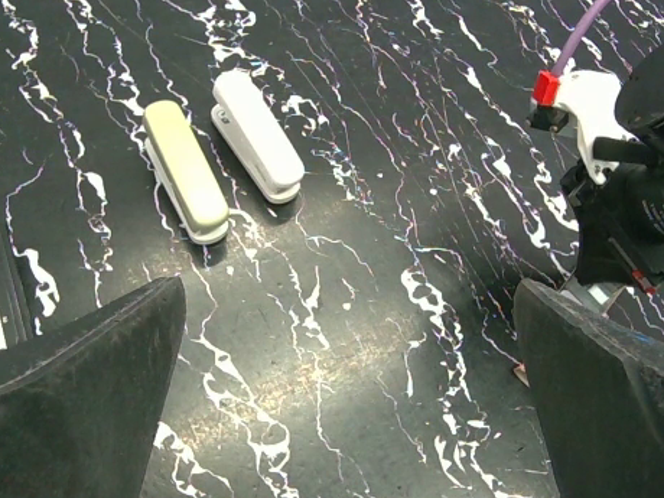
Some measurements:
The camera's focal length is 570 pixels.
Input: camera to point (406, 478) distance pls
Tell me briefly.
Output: Estimated at 15.0 inches.
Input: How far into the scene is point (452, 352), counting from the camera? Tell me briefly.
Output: Somewhere near 16.8 inches.
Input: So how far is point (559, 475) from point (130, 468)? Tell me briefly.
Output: Roughly 3.5 inches.
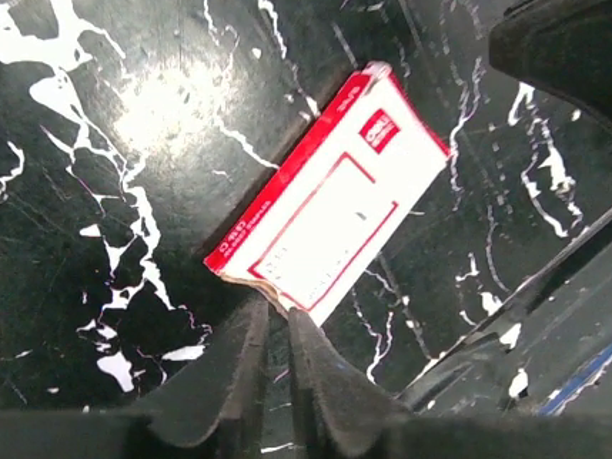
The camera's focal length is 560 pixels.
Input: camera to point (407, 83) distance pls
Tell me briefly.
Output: Estimated at 6.7 inches.
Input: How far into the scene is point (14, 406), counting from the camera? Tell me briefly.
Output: Somewhere near 5.6 inches.
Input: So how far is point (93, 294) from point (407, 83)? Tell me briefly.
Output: Roughly 4.3 inches.
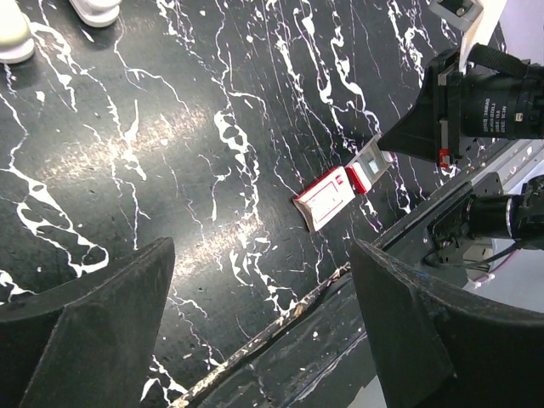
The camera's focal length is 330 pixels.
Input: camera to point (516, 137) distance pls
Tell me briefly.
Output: Estimated at 11.1 inches.
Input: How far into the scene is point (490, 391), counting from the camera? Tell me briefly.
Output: Somewhere near 2.4 inches.
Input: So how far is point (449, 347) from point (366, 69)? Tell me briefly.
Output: Roughly 15.6 inches.
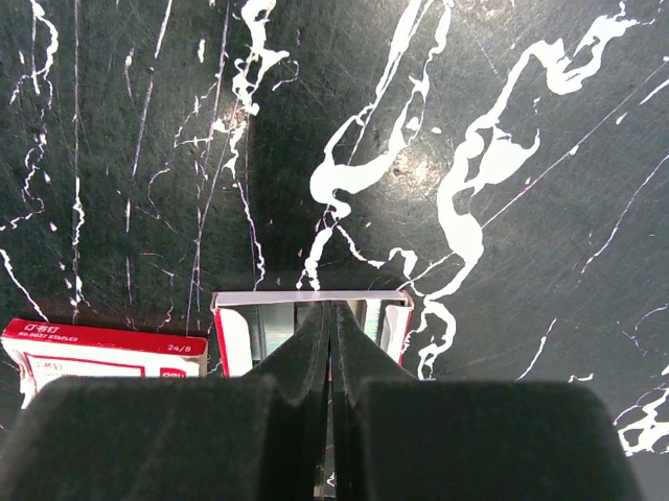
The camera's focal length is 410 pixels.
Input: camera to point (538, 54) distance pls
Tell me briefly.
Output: Estimated at 4.3 inches.
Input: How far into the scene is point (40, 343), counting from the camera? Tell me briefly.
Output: Somewhere near 5.6 inches.
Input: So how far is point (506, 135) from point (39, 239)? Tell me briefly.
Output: Roughly 5.9 inches.
